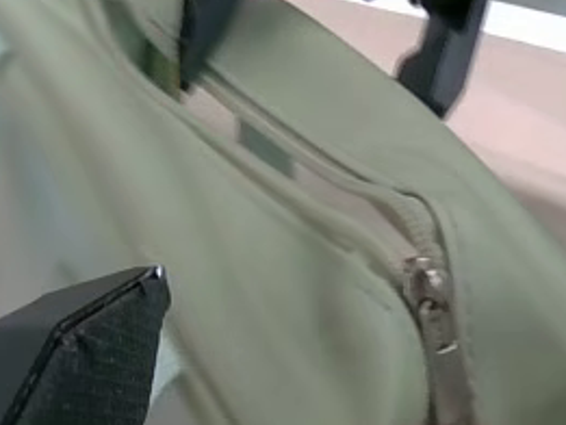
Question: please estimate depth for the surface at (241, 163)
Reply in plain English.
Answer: About 0.185 metres.

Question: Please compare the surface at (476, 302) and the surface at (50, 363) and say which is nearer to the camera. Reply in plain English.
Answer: I'd say the surface at (50, 363).

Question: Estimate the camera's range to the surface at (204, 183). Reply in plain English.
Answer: 0.183 metres from the camera.

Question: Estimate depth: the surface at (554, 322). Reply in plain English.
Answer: About 0.159 metres from the camera.

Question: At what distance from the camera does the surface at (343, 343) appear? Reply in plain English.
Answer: About 0.156 metres from the camera.

